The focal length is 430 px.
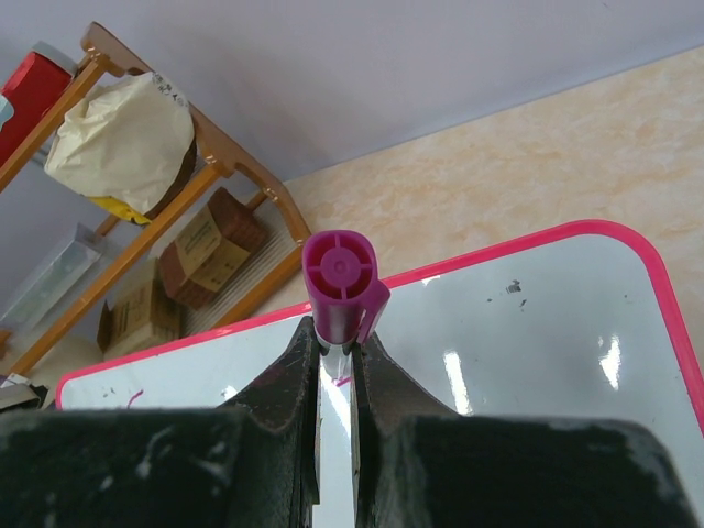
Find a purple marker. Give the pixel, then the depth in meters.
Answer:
(339,273), 0.070 meters

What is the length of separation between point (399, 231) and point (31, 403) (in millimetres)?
383

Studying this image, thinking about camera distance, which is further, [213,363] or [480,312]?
[213,363]

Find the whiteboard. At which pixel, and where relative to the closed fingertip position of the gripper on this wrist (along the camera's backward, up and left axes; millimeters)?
[517, 363], offset (-33, -20, -74)

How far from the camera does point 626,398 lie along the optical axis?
0.164m

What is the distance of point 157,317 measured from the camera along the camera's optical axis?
589mm

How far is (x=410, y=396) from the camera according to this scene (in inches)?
3.30

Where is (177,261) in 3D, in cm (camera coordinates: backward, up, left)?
(-59.7, 0.9, 24.2)

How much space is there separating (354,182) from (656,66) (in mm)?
337

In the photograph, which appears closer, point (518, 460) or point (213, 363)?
point (518, 460)

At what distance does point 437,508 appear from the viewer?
34mm

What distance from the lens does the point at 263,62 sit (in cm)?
51.1

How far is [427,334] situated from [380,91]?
1.307 ft

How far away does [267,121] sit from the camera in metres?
0.600

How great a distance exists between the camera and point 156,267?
63.7cm

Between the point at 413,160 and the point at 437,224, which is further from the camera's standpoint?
the point at 413,160

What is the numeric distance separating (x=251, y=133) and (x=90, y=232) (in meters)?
0.256

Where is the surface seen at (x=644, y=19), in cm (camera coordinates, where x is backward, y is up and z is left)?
(-38.4, 22.4, -26.3)

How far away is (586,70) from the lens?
43.7 cm
